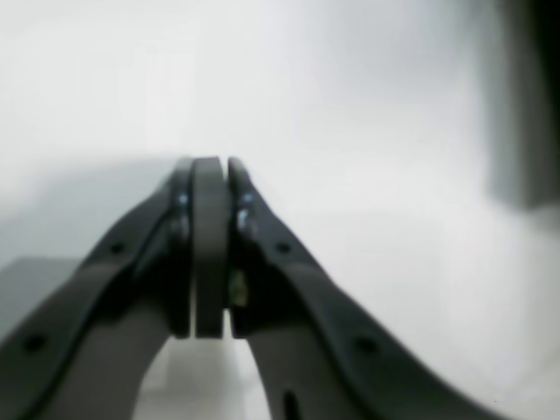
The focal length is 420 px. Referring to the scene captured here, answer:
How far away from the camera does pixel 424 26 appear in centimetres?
13.4

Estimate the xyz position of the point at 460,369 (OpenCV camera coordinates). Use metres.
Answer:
(0.059, 0.053, 0.157)

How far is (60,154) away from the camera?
111mm

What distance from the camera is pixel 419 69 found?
136mm

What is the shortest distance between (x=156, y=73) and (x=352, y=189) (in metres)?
0.069

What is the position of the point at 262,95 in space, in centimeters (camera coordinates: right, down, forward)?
(-0.6, -3.4, 12.5)

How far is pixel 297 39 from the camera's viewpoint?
0.411 feet

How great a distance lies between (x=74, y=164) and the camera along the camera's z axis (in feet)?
0.368

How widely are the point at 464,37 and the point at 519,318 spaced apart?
0.310 feet

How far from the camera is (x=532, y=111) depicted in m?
0.148

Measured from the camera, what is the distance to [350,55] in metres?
0.130

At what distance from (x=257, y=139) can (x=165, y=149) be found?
2.8cm

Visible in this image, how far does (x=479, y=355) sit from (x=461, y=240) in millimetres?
41

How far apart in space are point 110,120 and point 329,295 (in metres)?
0.078

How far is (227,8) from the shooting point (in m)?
0.118

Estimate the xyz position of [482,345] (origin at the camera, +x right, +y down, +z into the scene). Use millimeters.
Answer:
(66, 45, 158)

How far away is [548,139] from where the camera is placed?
0.496 ft

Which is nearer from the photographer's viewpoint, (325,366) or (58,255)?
(325,366)

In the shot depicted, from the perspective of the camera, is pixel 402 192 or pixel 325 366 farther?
pixel 402 192

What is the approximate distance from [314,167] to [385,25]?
4.7 cm

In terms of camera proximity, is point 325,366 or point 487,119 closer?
point 325,366
